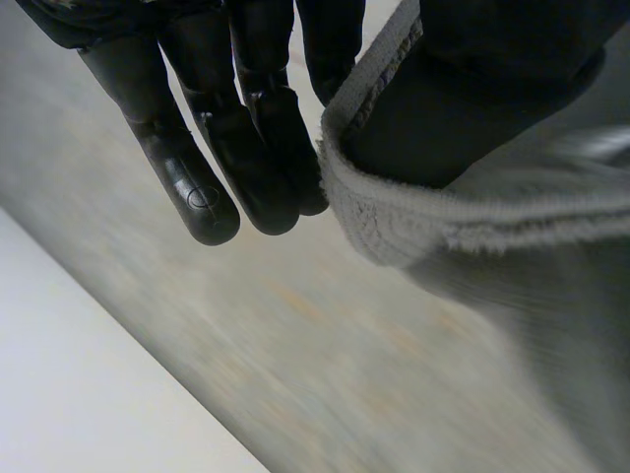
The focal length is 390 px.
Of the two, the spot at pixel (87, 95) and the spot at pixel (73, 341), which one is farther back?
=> The spot at pixel (87, 95).
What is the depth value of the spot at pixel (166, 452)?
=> 566 mm.
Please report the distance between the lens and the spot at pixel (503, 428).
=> 472 mm.
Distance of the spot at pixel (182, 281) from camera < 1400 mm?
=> Yes.
